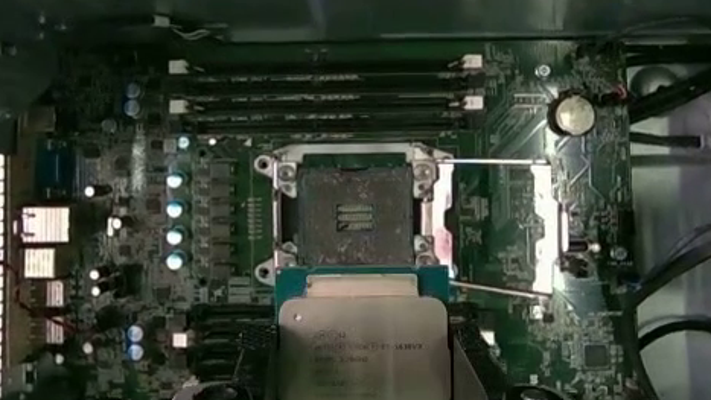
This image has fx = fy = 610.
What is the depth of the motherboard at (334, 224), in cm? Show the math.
Actual size ≈ 30.2 cm
Edge pixels: (23, 218), (633, 230)
Size in the image = √((633 - 23)² + (230 - 218)²) = 610 px
Distance = focal length · actual size / size in the image = 610 · 30.2 / 610 = 30.2 cm
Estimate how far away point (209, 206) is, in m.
0.311
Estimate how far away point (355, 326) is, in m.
0.151
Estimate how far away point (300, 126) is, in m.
0.314
